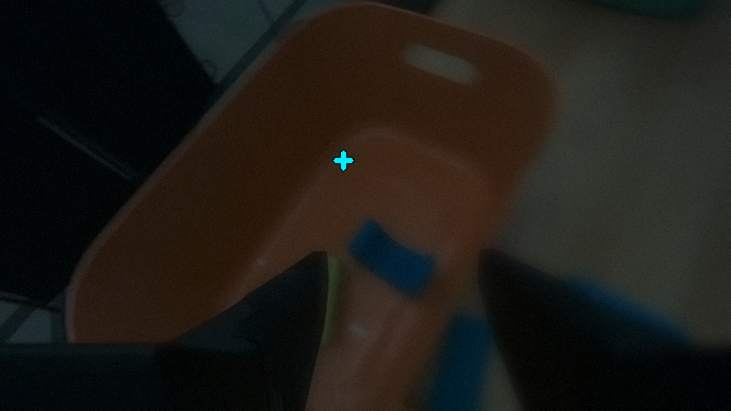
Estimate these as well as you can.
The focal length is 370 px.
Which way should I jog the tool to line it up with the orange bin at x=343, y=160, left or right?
left
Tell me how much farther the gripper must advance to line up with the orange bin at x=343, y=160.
about 24.6 cm
